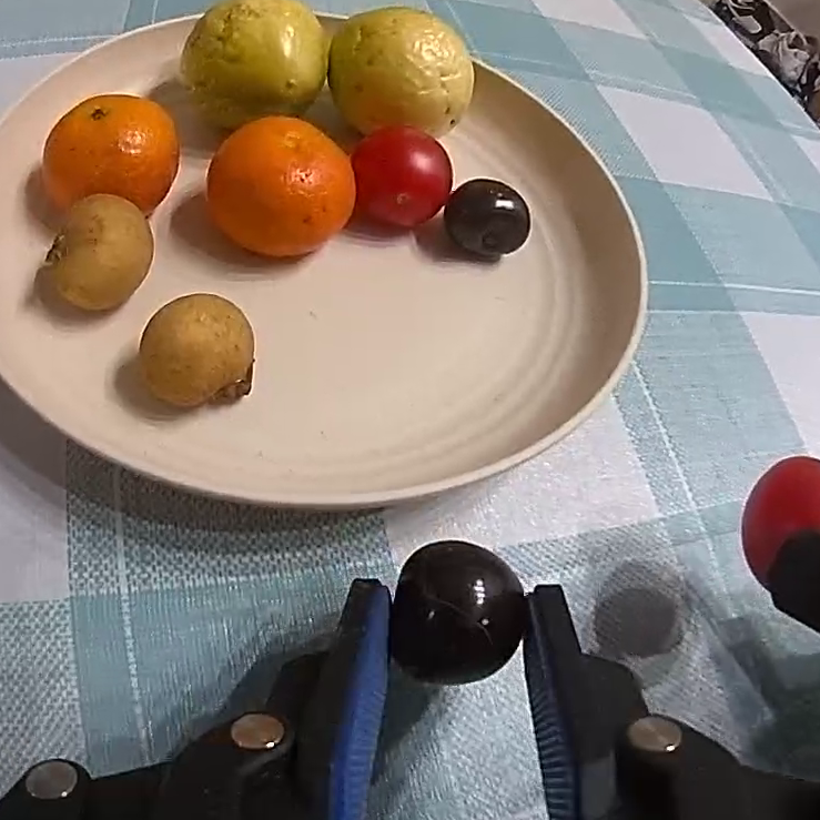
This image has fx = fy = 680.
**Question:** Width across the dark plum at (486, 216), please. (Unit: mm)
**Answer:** about 26 mm

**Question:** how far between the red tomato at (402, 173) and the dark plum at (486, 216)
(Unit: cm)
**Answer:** about 2.8 cm

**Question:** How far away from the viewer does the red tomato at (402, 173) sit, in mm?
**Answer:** about 184 mm

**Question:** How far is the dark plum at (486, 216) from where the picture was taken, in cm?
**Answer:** about 19.2 cm

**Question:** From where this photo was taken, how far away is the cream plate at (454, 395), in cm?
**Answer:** about 17.8 cm

